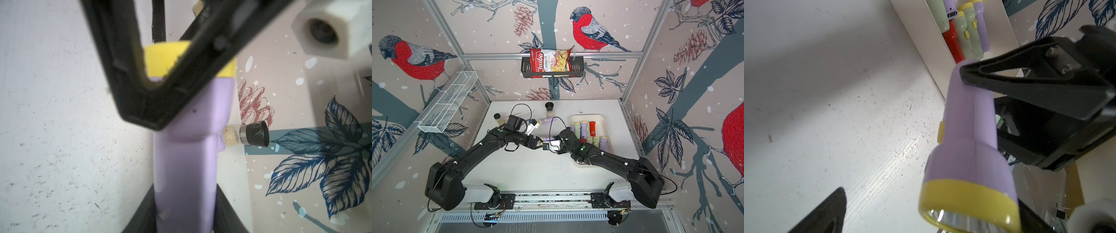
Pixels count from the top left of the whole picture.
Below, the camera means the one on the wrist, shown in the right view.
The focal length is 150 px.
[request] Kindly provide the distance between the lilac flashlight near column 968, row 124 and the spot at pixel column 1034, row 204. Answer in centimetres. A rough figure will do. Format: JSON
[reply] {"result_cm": 64}
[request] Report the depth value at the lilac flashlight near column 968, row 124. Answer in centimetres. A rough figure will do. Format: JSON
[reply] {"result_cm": 9}
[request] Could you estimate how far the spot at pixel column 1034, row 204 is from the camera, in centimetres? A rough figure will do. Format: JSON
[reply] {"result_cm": 57}
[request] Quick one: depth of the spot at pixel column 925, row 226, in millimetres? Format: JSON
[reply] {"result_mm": 286}
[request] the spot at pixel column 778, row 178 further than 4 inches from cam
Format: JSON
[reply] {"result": true}
